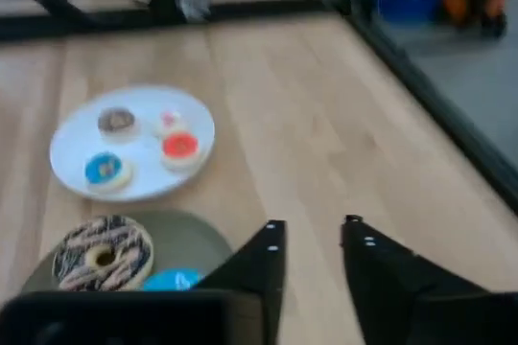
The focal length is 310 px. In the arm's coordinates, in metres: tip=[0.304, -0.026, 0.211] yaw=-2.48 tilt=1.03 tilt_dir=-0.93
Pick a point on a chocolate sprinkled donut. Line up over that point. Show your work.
Chocolate sprinkled donut: pixel (104, 258)
Going straight down, the gripper lands at: (284, 342)
Error right in the image ~ -0.168 m
Error up in the image ~ 0.061 m
Image right, in the arm's axes = (cos(yaw), sin(yaw)) = (cos(-2.48), sin(-2.48)) = (-0.789, -0.614)
Image up, in the arm's axes = (-sin(yaw), cos(yaw)) = (0.614, -0.789)
Move = error right * image right + error up * image up = -0.168 * (-0.789, -0.614) + 0.061 * (0.614, -0.789) = (0.170, 0.055) m
New position = tip + move = (0.304, -0.026) + (0.170, 0.055) = (0.474, 0.029) m
Length of the move = sqrt(0.170**2 + 0.055**2) = 0.179 m
Lined up before the move (within 0.02 m)? 0.179 >= 0.02, so no
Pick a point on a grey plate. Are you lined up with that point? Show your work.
Grey plate: pixel (191, 247)
Going straight down, the gripper lands at: (284, 342)
Error right in the image ~ -0.096 m
Error up in the image ~ 0.085 m
Image right, in the arm's axes = (cos(yaw), sin(yaw)) = (cos(-2.48), sin(-2.48)) = (-0.789, -0.614)
Image up, in the arm's axes = (-sin(yaw), cos(yaw)) = (0.614, -0.789)
Move = error right * image right + error up * image up = -0.096 * (-0.789, -0.614) + 0.085 * (0.614, -0.789) = (0.128, -0.008) m
New position = tip + move = (0.304, -0.026) + (0.128, -0.008) = (0.432, -0.034) m
Length of the move = sqrt(0.128**2 + (-0.008)**2) = 0.128 m
Lined up (within 0.02 m)? 0.128 >= 0.02, so no
